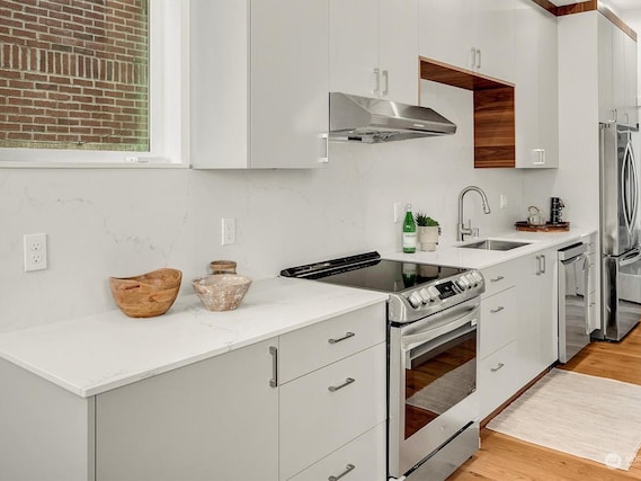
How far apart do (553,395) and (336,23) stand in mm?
2570

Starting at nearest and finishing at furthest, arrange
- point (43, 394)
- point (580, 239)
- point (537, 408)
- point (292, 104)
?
point (43, 394) < point (292, 104) < point (537, 408) < point (580, 239)

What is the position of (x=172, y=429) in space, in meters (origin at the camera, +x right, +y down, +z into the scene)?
(-0.38, 0.49, 1.52)

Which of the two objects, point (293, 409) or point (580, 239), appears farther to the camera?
point (580, 239)

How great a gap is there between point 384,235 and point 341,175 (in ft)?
1.72

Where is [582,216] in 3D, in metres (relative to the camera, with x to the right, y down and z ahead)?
(2.13, -0.19, 4.76)

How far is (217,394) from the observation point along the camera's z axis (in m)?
1.62

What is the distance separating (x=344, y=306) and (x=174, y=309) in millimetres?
598

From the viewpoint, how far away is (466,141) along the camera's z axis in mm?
4144

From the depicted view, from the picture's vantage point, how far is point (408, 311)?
227 centimetres

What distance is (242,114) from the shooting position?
214cm

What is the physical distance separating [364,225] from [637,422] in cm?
184

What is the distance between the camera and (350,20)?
2.58m

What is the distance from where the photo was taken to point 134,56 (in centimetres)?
221

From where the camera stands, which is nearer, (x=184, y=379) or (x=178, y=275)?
(x=184, y=379)

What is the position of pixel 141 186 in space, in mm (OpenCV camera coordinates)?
(-644, -194, 2129)

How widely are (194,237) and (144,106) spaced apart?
1.74ft

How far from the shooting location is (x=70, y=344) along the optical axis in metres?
1.69

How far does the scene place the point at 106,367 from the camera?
146 cm

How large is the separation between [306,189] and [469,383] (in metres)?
1.20

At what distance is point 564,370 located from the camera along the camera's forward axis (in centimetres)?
410

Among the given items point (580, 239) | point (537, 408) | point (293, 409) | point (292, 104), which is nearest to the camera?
point (293, 409)
